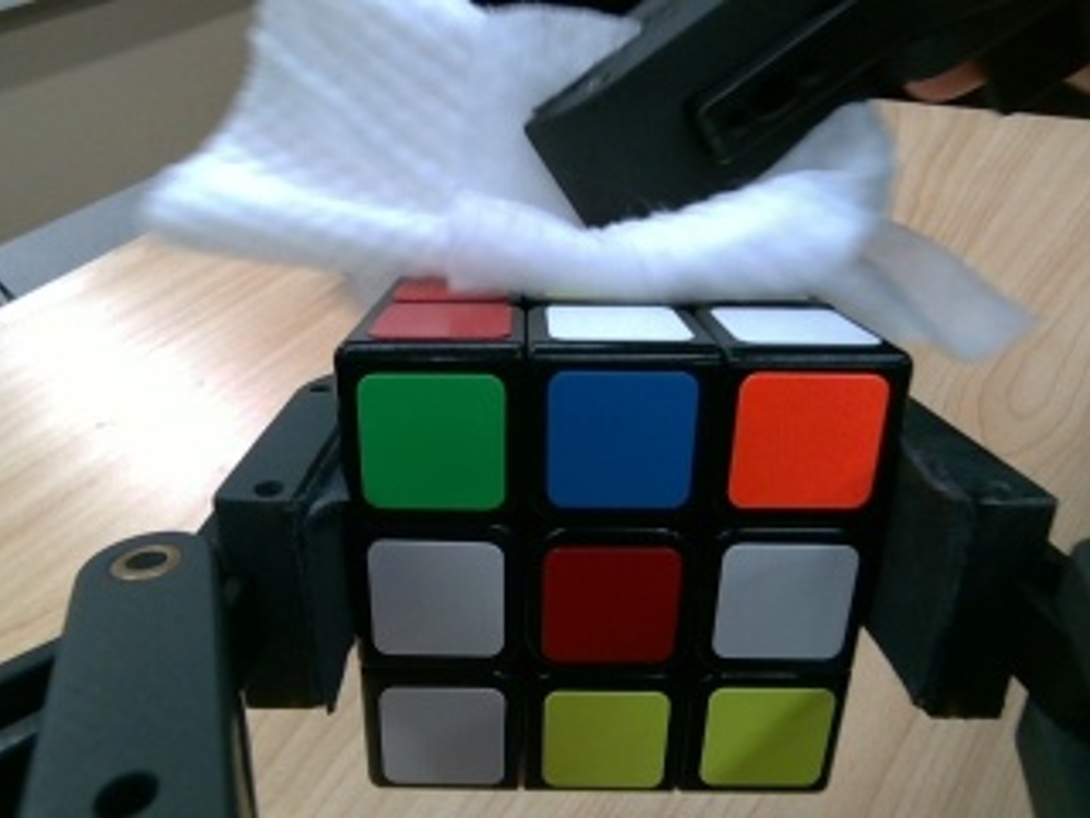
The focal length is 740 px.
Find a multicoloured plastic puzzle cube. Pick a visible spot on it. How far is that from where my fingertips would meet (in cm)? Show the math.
Where the fingertips would meet: at (582, 421), depth ≈ 11.2 cm
Multicoloured plastic puzzle cube: at (608, 577), depth ≈ 8.1 cm
Ahead = object depth - fingertip depth = 8.1 - 11.2 = -3.1 cm
Right of the fingertips ≈ 0.0 cm
Down from the fingertips ≈ 1.6 cm
Total distance = √(ahead² + right² + down²) = √((-3.1)² + 0.0² + 1.6²) = 3.5 cm
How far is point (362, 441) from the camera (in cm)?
7.7
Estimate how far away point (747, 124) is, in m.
0.094
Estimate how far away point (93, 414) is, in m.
0.326
